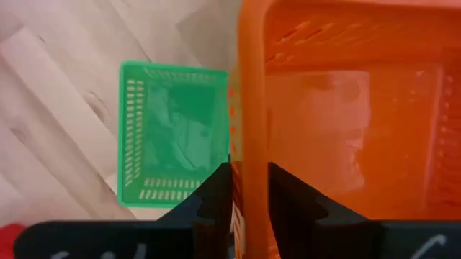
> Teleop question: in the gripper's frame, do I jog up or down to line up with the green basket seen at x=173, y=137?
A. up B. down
B. down
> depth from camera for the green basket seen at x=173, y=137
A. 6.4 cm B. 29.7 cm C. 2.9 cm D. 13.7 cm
B. 29.7 cm
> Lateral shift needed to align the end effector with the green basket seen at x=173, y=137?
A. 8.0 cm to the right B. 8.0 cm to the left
B. 8.0 cm to the left
